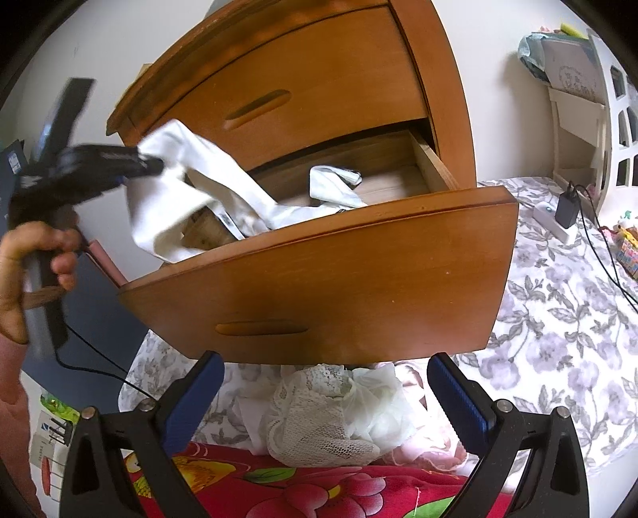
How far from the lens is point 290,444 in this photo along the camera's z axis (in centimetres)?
17.3

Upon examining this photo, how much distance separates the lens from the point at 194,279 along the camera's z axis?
0.168m

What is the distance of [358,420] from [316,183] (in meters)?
0.300

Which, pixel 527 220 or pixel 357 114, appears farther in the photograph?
pixel 527 220

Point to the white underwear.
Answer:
[175, 199]

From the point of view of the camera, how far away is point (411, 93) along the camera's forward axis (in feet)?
0.659

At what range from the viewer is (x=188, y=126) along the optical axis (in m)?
0.256

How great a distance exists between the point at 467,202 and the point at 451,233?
18mm

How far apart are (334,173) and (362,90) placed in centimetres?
13.7

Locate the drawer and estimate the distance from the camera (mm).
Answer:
(319, 279), 146 mm

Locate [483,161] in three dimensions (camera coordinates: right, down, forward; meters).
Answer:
(0.448, -0.331, 0.519)

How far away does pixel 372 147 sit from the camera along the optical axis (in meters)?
0.357

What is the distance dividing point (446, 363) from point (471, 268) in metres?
0.059

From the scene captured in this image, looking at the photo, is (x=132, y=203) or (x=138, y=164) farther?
(x=132, y=203)

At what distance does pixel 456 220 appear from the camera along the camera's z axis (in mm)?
101

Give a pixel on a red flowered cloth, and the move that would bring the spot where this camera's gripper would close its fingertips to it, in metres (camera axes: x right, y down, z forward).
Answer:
(319, 489), offset (-0.003, 0.097, -0.016)

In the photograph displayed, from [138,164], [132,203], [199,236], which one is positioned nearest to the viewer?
[138,164]

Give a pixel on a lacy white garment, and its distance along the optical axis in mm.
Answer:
[319,418], 185 mm

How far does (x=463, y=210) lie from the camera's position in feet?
0.318

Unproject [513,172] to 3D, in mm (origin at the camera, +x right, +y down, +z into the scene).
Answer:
(566, -321, 511)

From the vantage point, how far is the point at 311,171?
325 mm

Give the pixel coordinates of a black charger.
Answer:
[566,207]
